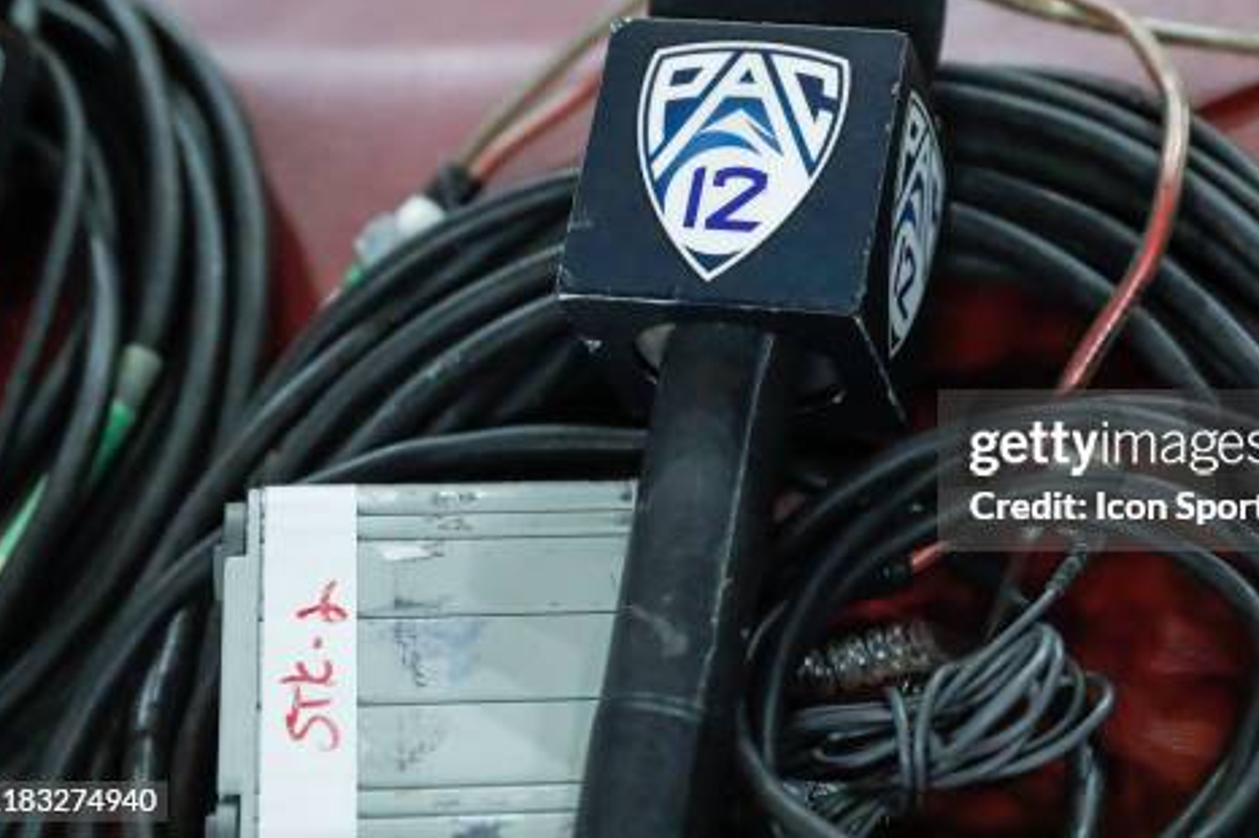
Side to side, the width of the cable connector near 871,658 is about 0.013 meters.
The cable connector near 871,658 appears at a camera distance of 0.692 meters.
